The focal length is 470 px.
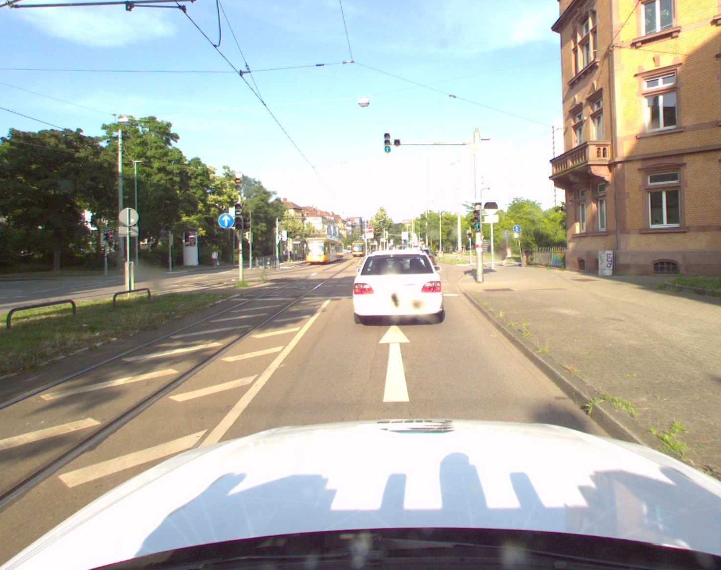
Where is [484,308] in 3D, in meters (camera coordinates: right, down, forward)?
(2.79, 0.51, 10.36)

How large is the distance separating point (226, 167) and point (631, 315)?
56578 mm

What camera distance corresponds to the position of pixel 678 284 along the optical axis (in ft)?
38.9

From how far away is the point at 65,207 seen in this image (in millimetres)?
43020

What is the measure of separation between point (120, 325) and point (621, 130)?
18266mm

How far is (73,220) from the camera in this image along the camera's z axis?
4048 cm

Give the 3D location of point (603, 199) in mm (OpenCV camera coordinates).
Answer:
(10793, -3738, 19710)

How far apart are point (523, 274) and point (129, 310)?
16498mm

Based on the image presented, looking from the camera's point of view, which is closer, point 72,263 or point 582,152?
point 582,152

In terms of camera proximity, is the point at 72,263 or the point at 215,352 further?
the point at 72,263

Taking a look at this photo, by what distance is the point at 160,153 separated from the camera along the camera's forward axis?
37.9 metres

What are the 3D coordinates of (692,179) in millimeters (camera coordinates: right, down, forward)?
(12212, -3789, 15927)

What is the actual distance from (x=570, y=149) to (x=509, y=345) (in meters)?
16.2

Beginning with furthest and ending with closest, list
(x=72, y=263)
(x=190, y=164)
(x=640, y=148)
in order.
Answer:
(x=72, y=263)
(x=190, y=164)
(x=640, y=148)

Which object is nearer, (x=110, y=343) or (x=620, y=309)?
(x=110, y=343)

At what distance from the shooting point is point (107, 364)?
713cm

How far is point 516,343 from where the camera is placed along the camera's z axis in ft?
23.5

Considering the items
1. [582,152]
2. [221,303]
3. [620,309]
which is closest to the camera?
[620,309]

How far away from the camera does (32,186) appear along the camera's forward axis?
131 ft

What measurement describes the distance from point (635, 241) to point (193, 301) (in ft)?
53.0

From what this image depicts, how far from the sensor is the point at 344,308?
1212 cm

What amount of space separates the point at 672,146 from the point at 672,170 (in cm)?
91

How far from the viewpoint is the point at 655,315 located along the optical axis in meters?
8.25
